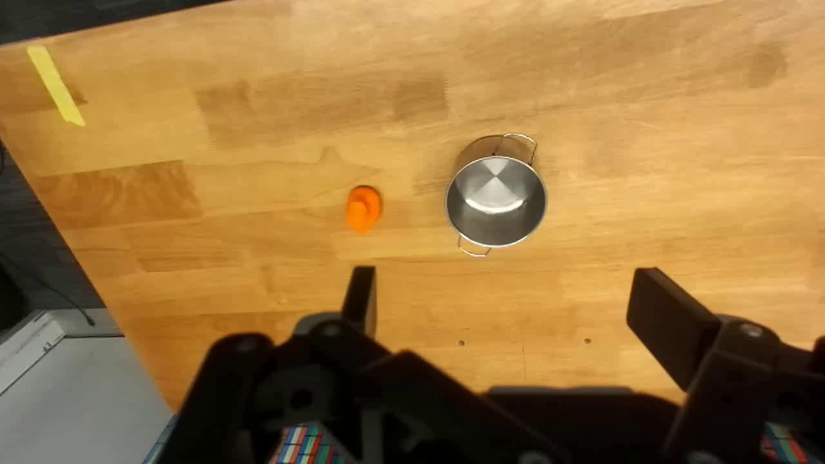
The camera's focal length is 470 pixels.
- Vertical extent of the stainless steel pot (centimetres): 5.5
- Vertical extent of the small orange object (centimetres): 3.8
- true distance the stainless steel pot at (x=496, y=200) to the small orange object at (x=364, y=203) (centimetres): 14.2
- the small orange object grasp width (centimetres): 3.8
